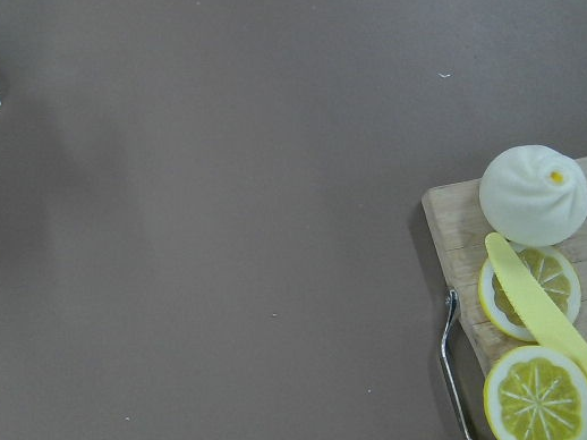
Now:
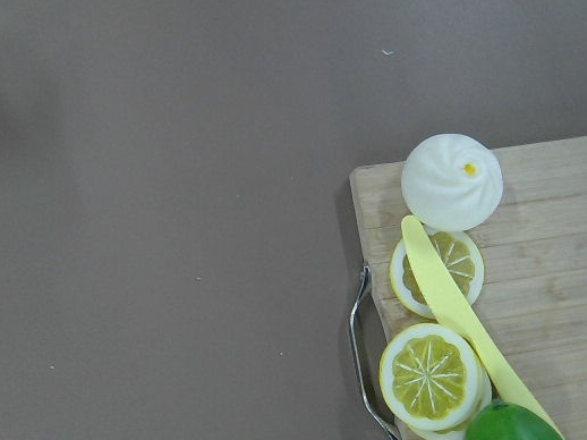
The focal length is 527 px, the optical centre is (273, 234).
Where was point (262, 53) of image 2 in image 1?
[319, 86]
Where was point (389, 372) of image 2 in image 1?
[495, 402]
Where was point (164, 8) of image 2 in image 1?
[220, 51]
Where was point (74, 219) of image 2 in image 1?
[142, 262]
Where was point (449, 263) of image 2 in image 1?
[542, 280]
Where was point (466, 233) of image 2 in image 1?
[555, 247]
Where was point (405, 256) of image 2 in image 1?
[493, 276]
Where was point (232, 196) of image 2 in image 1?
[302, 228]
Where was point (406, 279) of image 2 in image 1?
[498, 300]
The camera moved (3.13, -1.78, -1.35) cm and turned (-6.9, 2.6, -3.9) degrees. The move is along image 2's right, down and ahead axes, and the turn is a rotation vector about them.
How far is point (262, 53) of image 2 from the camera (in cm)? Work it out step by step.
Same point in image 1: (319, 86)
Lens distortion: small
Without the rotation = (319, 86) rotated by (6.9, -2.6, 3.9) degrees = (309, 18)
Parallax in x = 309 - 262 = 47 px
Pixels from centre = 309 - 273 = 36 px
Depth = (focal length * move right - pixels from centre * move ahead) / parallax = (527 * 3.13 - 36 * (-1.35)) / 47 = (1649.51 - (-48.6)) / 47 = 1698.11 / 47 = 36.1 cm
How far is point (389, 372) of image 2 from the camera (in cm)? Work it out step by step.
Same point in image 1: (495, 402)
Lens distortion: small
Without the rotation = (495, 402) rotated by (6.9, -2.6, 3.9) degrees = (452, 345)
Parallax in x = 452 - 389 = 63 px
Pixels from centre = 452 - 273 = 179 px
Depth = (focal length * move right - pixels from centre * move ahead) / parallax = (527 * 3.13 - 179 * (-1.35)) / 63 = (1649.51 - (-241.65)) / 63 = 1891.16 / 63 = 30.0 cm
